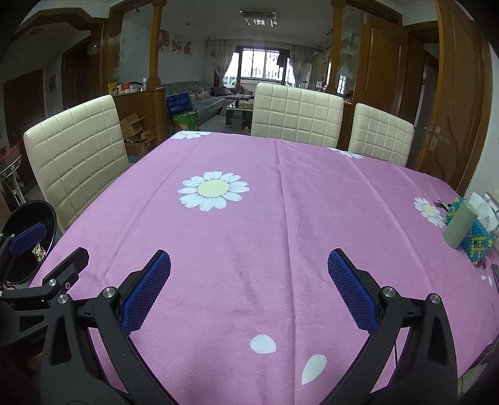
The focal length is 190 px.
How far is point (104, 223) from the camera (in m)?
0.268
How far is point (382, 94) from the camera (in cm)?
141.3
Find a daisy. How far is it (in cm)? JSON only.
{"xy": [208, 192], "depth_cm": 36.8}
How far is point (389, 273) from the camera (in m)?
0.228
